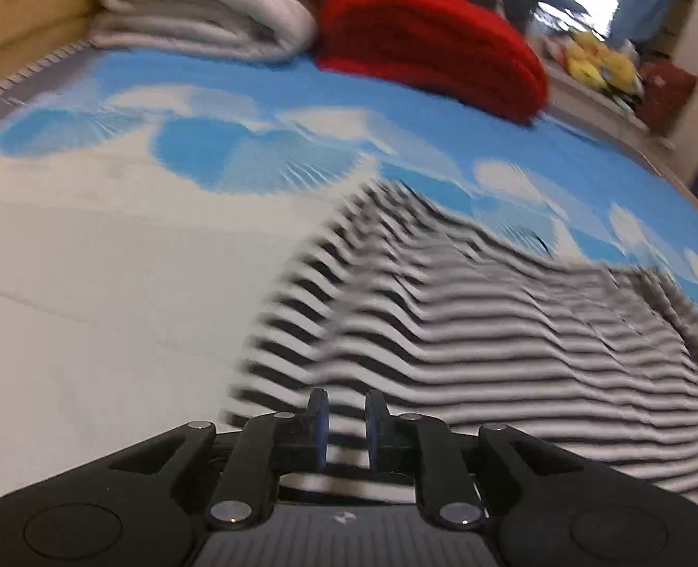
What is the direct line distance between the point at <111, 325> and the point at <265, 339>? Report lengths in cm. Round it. 12 cm
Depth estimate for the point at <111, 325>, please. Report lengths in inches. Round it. 10 in
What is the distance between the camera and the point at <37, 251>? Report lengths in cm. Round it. 28 cm
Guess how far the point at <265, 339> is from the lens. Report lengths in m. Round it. 0.28 m
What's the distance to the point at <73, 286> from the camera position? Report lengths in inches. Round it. 10 in
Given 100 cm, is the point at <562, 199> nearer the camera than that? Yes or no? Yes
